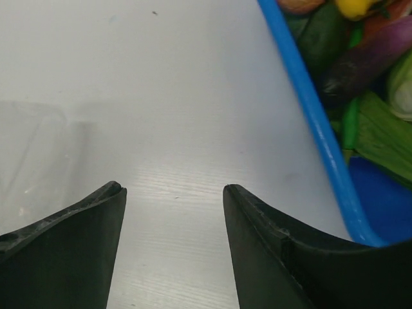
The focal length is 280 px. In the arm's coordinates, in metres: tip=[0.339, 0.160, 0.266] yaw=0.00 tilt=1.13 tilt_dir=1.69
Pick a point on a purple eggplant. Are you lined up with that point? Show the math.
Purple eggplant: at (381, 45)
Going straight down, the gripper lands at: (221, 209)
Gap right in the image ≈ 0.175 m
Gap up in the image ≈ 0.151 m
Image right, in the arm's axes = (cos(yaw), sin(yaw)) = (cos(0.00), sin(0.00)) = (1.000, 0.000)
Image up, in the arm's axes = (-sin(yaw), cos(yaw)) = (0.000, 1.000)
Move = gap right · image right + gap up · image up = 0.175 · (1.000, 0.000) + 0.151 · (0.000, 1.000) = (0.175, 0.151) m
Target = tip + move = (0.339, 0.160) + (0.175, 0.151) = (0.514, 0.311) m
Length of the move = √(0.175² + 0.151²) = 0.231 m
Lined up (within 0.02 m)? 0.231 ≥ 0.02, so no
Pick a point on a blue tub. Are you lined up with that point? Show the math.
Blue tub: at (319, 128)
Going straight down, the gripper lands at: (221, 209)
Gap right in the image ≈ 0.108 m
Gap up in the image ≈ 0.069 m
Image right, in the arm's axes = (cos(yaw), sin(yaw)) = (cos(0.00), sin(0.00)) = (1.000, 0.000)
Image up, in the arm's axes = (-sin(yaw), cos(yaw)) = (0.000, 1.000)
Move = gap right · image right + gap up · image up = 0.108 · (1.000, 0.000) + 0.069 · (0.000, 1.000) = (0.108, 0.069) m
Target = tip + move = (0.339, 0.160) + (0.108, 0.069) = (0.447, 0.229) m
Length of the move = √(0.108² + 0.069²) = 0.128 m
Lined up (within 0.02 m)? 0.128 ≥ 0.02, so no
